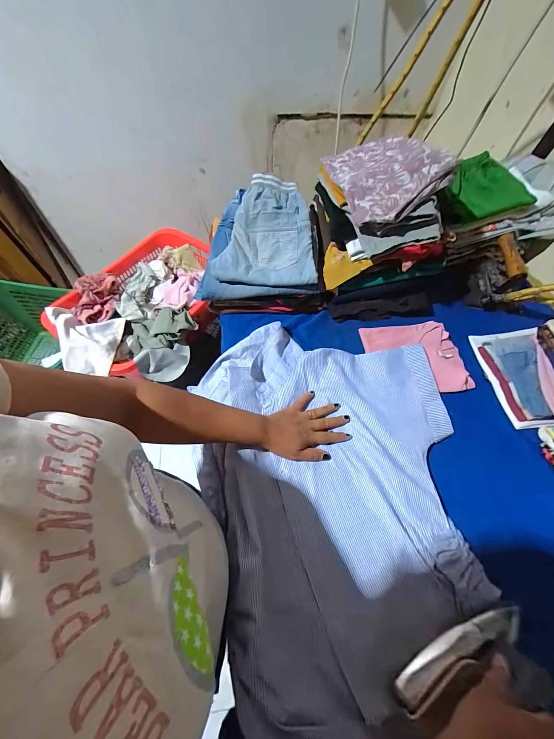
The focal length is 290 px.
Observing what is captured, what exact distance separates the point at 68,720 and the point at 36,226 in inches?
70.18

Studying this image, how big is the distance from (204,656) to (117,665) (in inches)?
2.39

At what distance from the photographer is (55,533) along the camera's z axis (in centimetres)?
16.4

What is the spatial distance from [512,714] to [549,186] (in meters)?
0.974

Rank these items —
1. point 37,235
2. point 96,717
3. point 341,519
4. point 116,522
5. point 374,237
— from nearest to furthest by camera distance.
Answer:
point 96,717, point 116,522, point 341,519, point 374,237, point 37,235

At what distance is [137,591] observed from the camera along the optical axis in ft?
0.587

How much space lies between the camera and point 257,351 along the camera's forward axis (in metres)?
0.578

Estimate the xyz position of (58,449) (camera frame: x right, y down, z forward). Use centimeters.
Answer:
(-15.0, 5.5, 19.5)

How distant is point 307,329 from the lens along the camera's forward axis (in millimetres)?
638

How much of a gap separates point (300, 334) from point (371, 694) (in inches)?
22.10

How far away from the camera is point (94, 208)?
1.346m

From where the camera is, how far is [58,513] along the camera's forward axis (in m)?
0.170

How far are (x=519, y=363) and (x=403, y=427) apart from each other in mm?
270

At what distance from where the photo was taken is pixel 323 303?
0.646 m

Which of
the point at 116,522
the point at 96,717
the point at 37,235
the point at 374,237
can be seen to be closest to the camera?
the point at 96,717

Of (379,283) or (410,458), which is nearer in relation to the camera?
(410,458)

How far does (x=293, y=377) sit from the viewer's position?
565 millimetres

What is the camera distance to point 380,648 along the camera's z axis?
37.4cm

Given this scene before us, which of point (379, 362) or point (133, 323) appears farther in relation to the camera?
point (133, 323)

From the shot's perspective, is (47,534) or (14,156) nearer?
(47,534)

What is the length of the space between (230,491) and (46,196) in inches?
64.13

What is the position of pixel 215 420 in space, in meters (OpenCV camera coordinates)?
(-0.090, 0.075, 0.418)

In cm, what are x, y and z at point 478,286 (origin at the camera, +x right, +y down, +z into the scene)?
(49.7, -20.5, 70.2)
